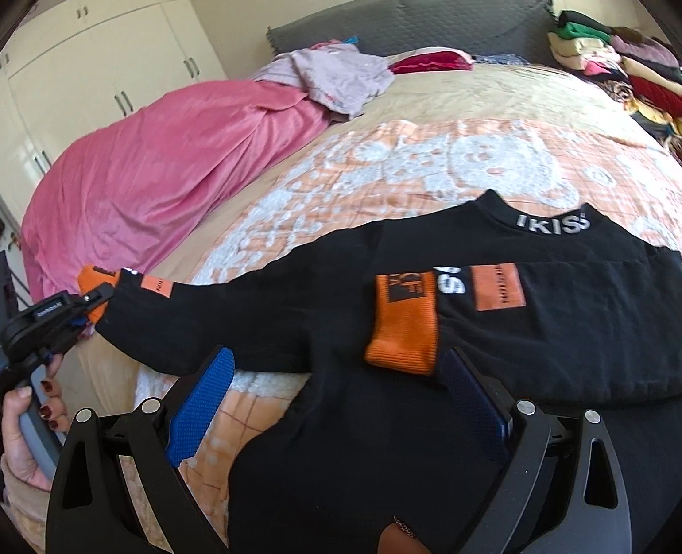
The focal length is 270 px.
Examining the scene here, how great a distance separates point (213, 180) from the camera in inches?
19.28

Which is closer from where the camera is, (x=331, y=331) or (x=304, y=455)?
(x=304, y=455)

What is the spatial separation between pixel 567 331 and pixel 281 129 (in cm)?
67.9

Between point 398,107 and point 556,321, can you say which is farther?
point 398,107

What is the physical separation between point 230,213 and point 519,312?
0.496 m

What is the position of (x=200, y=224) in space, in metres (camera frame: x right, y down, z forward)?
(-0.298, -0.111, 0.518)

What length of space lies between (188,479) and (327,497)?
15.9 centimetres

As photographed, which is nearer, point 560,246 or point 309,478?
point 309,478

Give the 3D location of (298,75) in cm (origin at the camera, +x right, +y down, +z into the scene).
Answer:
(-12.9, -61.2, 65.6)

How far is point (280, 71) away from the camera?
0.645 metres

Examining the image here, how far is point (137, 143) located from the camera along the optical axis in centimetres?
37.7

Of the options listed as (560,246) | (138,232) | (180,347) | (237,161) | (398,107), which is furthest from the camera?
(398,107)

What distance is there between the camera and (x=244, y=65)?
184.9 cm

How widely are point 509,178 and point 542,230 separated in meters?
0.127

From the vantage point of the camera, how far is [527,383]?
13.2 centimetres

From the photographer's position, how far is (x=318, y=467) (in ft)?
0.465

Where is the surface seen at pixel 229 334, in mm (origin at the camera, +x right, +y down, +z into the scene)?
(-112, 58, 254)

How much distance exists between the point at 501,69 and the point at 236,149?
4.282ft

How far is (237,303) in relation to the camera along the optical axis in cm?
28.7

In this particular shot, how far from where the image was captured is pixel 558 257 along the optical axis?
194 millimetres

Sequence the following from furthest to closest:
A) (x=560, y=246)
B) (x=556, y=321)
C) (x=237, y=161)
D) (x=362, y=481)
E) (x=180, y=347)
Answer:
(x=237, y=161) → (x=180, y=347) → (x=560, y=246) → (x=556, y=321) → (x=362, y=481)

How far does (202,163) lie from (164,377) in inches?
16.01

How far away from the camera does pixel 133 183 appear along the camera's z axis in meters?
0.383
